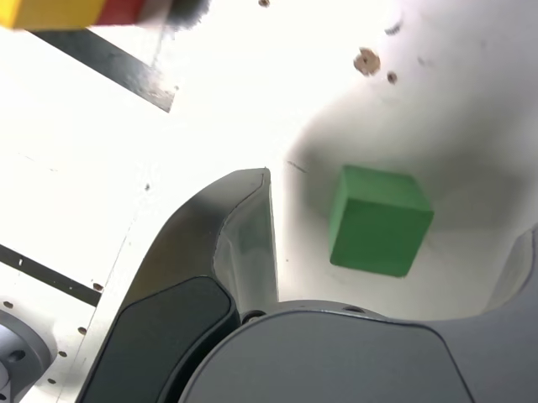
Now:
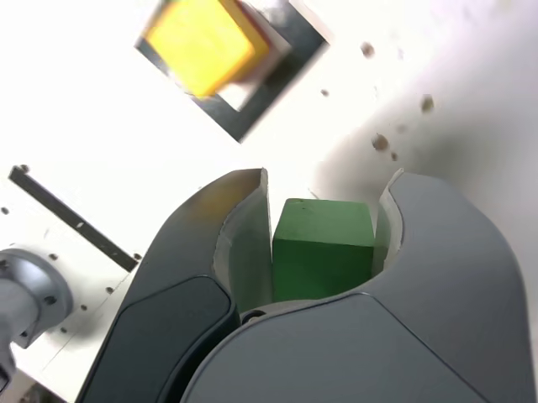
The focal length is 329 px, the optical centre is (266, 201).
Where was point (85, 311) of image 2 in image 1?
[65, 358]
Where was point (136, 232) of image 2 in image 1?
[84, 259]
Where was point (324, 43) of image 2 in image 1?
out of view
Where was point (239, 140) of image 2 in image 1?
[165, 108]
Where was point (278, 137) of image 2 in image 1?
[216, 89]
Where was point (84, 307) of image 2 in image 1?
[63, 354]
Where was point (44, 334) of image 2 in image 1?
[33, 389]
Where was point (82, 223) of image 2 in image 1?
[22, 260]
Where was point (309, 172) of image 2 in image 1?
[273, 131]
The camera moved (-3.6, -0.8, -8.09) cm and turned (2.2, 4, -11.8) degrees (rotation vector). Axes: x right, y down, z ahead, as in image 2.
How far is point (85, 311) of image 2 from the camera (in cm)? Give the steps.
Match in image 1: (65, 358)
Lens distortion: small
Corrected for the turn = (65, 358) rotated by (-2.2, -4, 11.8) degrees = (-4, 332)
Shift in x = -4 − 85 = -89 px
Pixels from centre = -4 − 266 = -270 px
Depth = (focal length × move right − pixels from centre × move ahead) ÷ shift = (329 × (-3.6) − (-270) × (-8.09)) ÷ (-89) = (-1184.4 − 2184.3) ÷ (-89) = -3368.7 ÷ (-89) = 37.9 cm
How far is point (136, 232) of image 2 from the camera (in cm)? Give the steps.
Match in image 1: (84, 259)
Lens distortion: small
Corrected for the turn = (84, 259) rotated by (-2.2, -4, 11.8) degrees = (42, 232)
Shift in x = 42 − 136 = -94 px
Pixels from centre = 42 − 266 = -224 px
Depth = (focal length × move right − pixels from centre × move ahead) ÷ shift = (329 × (-3.6) − (-224) × (-8.09)) ÷ (-94) = (-1184.4 − 1812.16) ÷ (-94) = -2996.56 ÷ (-94) = 31.9 cm
